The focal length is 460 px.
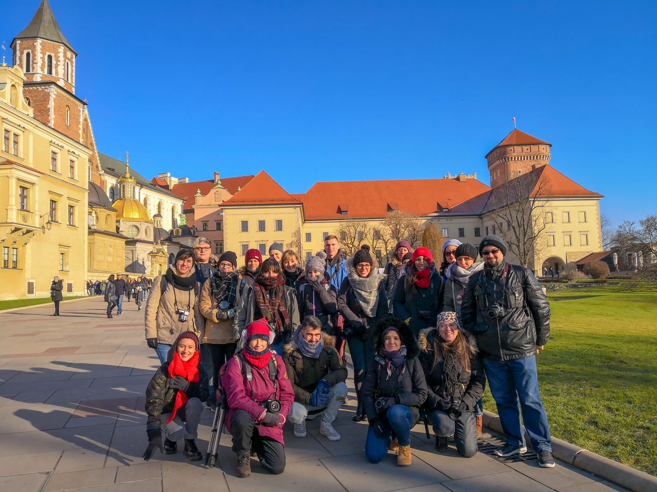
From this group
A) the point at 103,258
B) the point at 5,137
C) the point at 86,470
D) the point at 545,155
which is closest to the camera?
the point at 86,470

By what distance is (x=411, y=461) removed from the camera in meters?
4.26

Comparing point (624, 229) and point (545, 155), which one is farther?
point (545, 155)

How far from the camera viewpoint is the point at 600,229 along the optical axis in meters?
62.0

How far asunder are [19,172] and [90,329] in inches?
918

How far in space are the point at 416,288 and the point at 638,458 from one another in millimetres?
2663

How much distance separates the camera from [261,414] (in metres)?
4.20

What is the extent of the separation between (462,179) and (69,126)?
195 ft

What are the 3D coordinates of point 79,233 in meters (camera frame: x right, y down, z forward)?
(-22.45, -1.17, 41.66)

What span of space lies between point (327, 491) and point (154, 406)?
1791 mm

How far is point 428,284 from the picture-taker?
558 centimetres

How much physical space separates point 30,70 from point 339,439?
50879 mm

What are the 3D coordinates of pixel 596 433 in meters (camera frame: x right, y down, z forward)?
(2.65, 1.86, 4.58)

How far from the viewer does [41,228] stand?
3581 cm

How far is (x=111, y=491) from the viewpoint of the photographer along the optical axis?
145 inches

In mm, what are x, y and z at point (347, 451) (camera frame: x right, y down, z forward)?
(191, 2020, 4547)

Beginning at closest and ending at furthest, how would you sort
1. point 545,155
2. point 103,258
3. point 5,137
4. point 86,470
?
1. point 86,470
2. point 5,137
3. point 103,258
4. point 545,155

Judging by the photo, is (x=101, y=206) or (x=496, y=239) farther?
(x=101, y=206)

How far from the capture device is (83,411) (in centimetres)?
595

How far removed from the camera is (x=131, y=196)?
2987 inches

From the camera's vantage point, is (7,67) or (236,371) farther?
(7,67)

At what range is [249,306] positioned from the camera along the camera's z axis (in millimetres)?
5492

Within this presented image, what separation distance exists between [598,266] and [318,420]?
48.7m
